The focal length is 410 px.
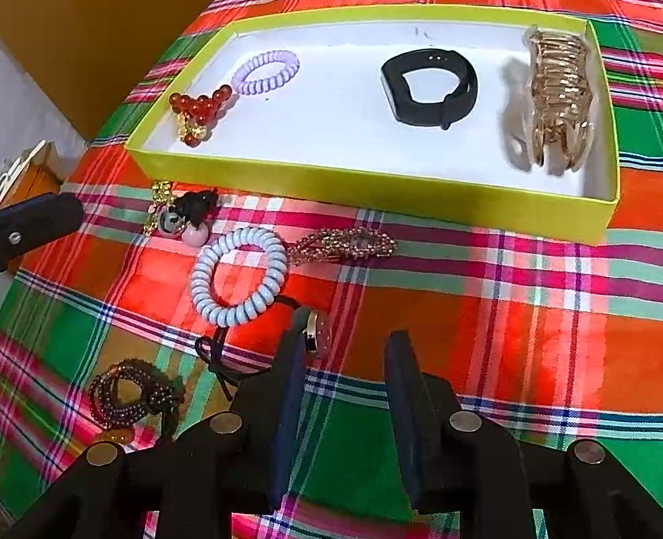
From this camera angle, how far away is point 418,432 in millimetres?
79

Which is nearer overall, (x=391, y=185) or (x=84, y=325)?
(x=391, y=185)

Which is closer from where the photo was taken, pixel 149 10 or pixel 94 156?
pixel 94 156

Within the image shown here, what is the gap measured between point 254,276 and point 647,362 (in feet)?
0.612

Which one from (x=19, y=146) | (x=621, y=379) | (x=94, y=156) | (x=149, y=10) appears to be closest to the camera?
(x=621, y=379)

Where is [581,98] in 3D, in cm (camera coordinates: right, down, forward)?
(10.9, -7.3, 14.4)

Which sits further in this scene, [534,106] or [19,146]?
[19,146]

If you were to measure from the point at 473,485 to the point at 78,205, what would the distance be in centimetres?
18.7

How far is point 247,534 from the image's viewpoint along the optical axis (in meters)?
0.144

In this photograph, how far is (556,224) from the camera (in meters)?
0.157

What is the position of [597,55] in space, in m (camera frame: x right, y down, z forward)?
(0.149, -0.117, 0.171)

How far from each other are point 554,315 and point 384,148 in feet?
0.407

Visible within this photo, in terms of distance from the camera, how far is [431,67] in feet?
0.783

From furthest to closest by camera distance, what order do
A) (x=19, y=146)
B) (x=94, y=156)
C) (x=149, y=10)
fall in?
(x=19, y=146)
(x=149, y=10)
(x=94, y=156)

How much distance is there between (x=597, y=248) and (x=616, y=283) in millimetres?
19

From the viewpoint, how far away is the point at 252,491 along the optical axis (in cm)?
6.6

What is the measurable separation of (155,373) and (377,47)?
25.5 centimetres

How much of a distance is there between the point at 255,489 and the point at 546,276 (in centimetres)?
14.6

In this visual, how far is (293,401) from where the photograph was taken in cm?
9.5

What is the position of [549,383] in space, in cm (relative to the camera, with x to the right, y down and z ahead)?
(8.5, 4.6, 14.1)

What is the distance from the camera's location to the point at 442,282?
17.4 centimetres

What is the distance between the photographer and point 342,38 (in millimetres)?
273

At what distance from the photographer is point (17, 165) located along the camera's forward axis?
29.89 inches
